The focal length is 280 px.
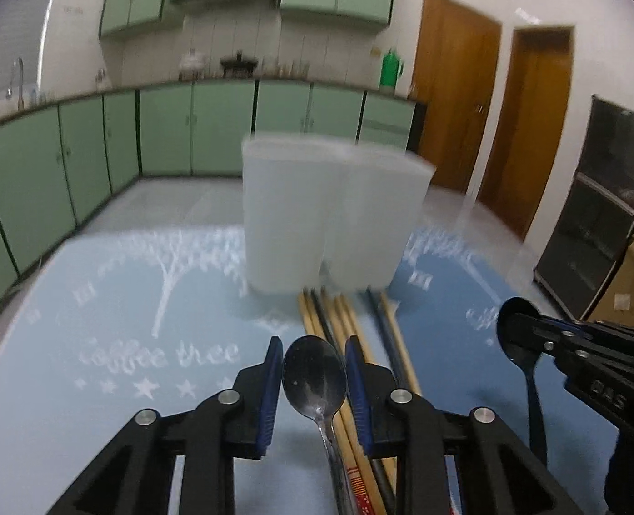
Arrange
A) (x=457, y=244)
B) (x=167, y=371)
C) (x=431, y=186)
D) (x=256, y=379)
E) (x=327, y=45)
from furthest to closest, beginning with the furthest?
(x=431, y=186)
(x=327, y=45)
(x=457, y=244)
(x=167, y=371)
(x=256, y=379)

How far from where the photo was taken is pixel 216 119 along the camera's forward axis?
1707mm

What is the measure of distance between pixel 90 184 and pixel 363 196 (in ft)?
5.786

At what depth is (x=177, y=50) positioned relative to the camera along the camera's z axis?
5.713 feet

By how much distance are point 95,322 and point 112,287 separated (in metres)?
0.046

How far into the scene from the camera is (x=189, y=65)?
1.595m

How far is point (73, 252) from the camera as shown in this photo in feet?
0.791

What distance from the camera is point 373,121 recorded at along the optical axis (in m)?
1.768

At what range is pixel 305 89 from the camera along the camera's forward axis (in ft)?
5.364

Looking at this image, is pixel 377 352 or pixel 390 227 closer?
pixel 377 352

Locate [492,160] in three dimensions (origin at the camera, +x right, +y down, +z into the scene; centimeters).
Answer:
(177.5, -100.7, 229.2)

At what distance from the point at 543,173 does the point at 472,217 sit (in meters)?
0.795

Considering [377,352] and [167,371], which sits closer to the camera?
[167,371]

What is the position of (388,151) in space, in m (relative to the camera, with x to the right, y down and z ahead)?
(0.069, -0.103, 0.250)

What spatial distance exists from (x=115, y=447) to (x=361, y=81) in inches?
102.20

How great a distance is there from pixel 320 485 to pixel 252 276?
172mm

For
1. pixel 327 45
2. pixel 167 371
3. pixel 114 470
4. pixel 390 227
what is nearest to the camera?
pixel 114 470

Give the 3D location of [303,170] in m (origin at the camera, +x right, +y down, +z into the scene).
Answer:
(-0.009, -0.057, 0.177)

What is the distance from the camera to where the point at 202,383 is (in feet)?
0.514

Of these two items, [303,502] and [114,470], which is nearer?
[114,470]

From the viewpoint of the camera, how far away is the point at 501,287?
0.299 m

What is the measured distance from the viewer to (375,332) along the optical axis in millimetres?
216

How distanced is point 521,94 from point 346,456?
3.118 m
